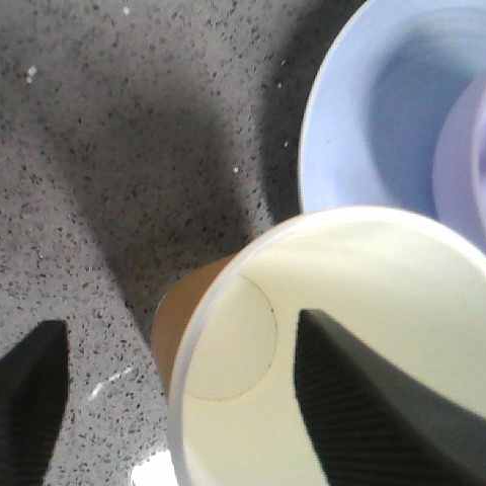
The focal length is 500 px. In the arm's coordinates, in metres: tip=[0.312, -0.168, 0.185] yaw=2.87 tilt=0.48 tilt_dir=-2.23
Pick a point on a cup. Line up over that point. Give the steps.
Cup: at (404, 282)
Spot straight below the gripper: (181, 346)
Offset right in the picture ≈ 0.068 m
Offset up in the picture ≈ 0.015 m
Picture right, in the arm's axes = (cos(yaw), sin(yaw)) = (cos(2.87), sin(2.87)) = (-0.963, 0.268)
Picture up, in the arm's axes = (-sin(yaw), cos(yaw)) = (-0.268, -0.963)
Move = offset right × picture right + offset up × picture up = 0.068 × (-0.963, 0.268) + 0.015 × (-0.268, -0.963) = (-0.070, 0.004) m
Target = tip + move = (0.312, -0.168) + (-0.070, 0.004) = (0.242, -0.164) m
Length of the move = √((-0.070)² + 0.004²) = 0.070 m
Lined up before moving (within 0.02 m)? 0.070 ≥ 0.02, so no
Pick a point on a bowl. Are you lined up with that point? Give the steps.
Bowl: at (473, 174)
Spot straight below the gripper: (181, 346)
Offset right in the picture ≈ 0.129 m
Offset up in the picture ≈ 0.056 m
Picture right, in the arm's axes = (cos(yaw), sin(yaw)) = (cos(2.87), sin(2.87)) = (-0.963, 0.268)
Picture up, in the arm's axes = (-sin(yaw), cos(yaw)) = (-0.268, -0.963)
Move = offset right × picture right + offset up × picture up = 0.129 × (-0.963, 0.268) + 0.056 × (-0.268, -0.963) = (-0.139, -0.019) m
Target = tip + move = (0.312, -0.168) + (-0.139, -0.019) = (0.173, -0.187) m
Length of the move = √((-0.139)² + (-0.019)²) = 0.140 m
Lined up (within 0.02 m)? 0.140 ≥ 0.02, so no
